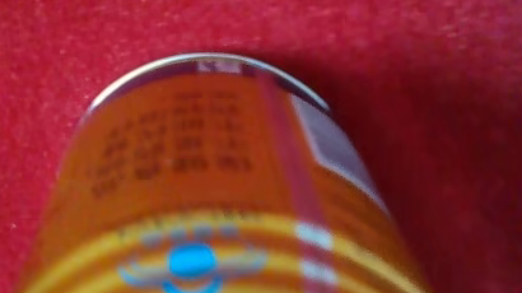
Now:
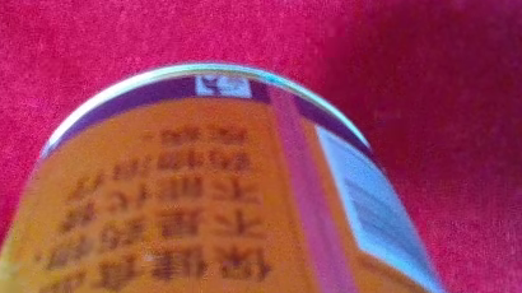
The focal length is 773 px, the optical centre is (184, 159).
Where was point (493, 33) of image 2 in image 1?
out of view
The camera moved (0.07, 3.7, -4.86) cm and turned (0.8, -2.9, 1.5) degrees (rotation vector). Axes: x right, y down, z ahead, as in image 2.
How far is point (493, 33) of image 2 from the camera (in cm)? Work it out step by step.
Match in image 1: out of view, so can't triangulate
Estimated depth ≈ 21.3 cm
